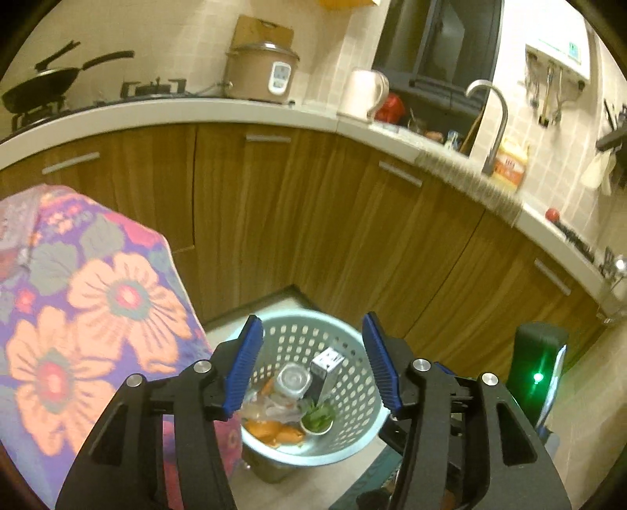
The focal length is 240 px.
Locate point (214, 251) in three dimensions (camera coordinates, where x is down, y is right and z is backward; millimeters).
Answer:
(-25, -298, -688)

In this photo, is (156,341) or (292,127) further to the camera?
(292,127)

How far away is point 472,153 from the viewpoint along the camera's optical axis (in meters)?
0.855

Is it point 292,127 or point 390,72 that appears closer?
point 292,127

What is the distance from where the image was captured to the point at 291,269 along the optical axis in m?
1.034

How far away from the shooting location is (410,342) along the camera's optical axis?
2.389 ft

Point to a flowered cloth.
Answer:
(86, 314)

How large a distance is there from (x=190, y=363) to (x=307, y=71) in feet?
4.699

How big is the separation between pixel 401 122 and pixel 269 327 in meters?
1.237

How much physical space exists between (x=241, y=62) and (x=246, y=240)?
0.657m

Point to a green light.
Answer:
[537, 377]

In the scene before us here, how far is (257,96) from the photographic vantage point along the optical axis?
0.699 m

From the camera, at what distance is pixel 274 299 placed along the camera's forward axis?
1114 mm

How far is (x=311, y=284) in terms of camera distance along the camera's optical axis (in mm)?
1025

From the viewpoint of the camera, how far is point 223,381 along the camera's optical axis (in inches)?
2.86

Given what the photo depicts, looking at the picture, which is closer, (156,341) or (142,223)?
(156,341)

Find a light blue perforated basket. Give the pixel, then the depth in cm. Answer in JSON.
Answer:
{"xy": [353, 396], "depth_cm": 40.1}

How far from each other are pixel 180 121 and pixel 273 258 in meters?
0.602

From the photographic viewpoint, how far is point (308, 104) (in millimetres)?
1137

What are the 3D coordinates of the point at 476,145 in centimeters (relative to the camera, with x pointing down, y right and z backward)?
(-52.5, 74.6, -82.9)
